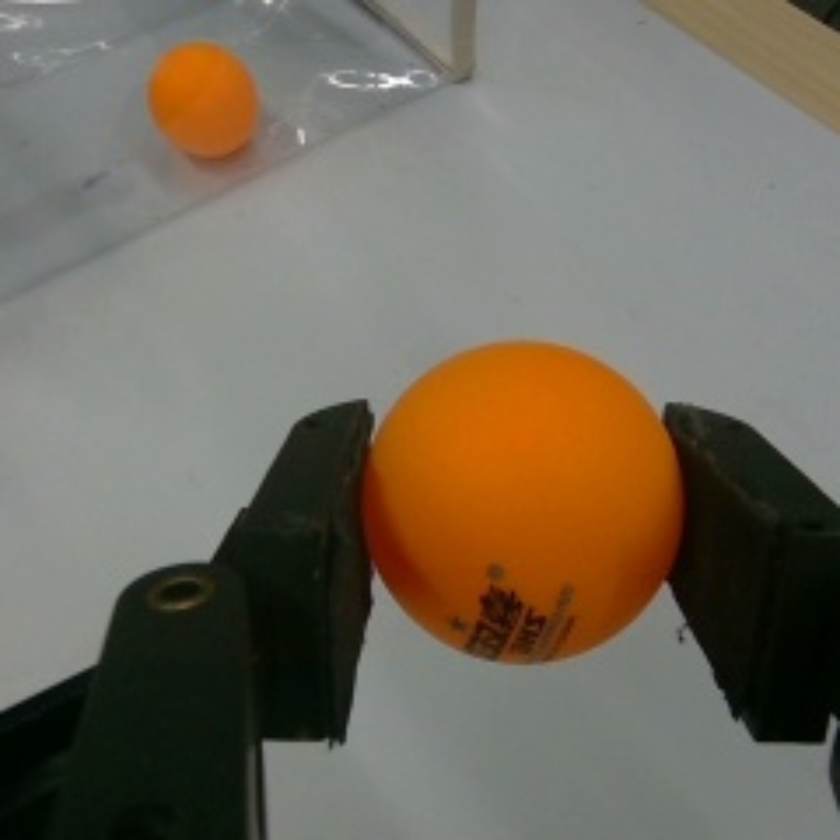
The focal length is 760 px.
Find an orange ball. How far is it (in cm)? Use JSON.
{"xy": [201, 92], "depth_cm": 27.6}
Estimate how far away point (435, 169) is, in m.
0.30
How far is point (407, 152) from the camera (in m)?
0.31
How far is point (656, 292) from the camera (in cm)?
27.9
